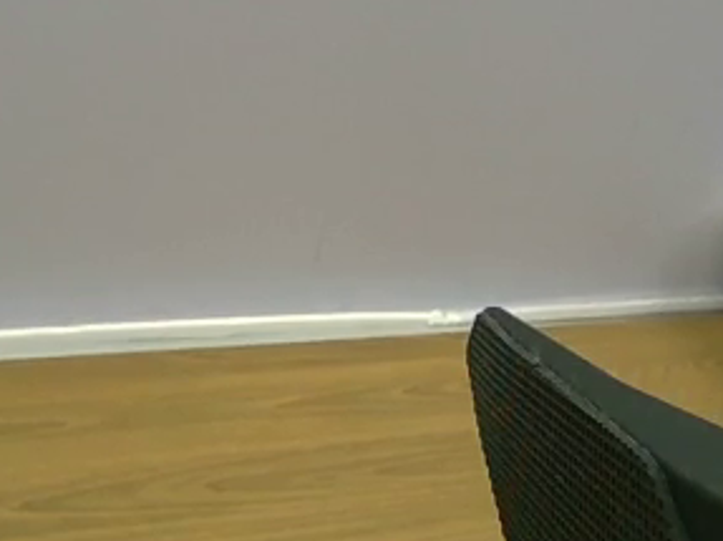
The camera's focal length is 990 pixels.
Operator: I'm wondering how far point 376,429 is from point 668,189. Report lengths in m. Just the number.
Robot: 0.326
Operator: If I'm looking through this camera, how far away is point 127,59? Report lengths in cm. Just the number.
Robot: 64.9
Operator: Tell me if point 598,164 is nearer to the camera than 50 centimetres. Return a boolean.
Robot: false
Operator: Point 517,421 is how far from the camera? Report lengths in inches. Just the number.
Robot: 5.2
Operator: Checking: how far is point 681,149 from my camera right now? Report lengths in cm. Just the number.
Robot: 82.0
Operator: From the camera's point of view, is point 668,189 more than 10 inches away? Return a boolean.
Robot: true
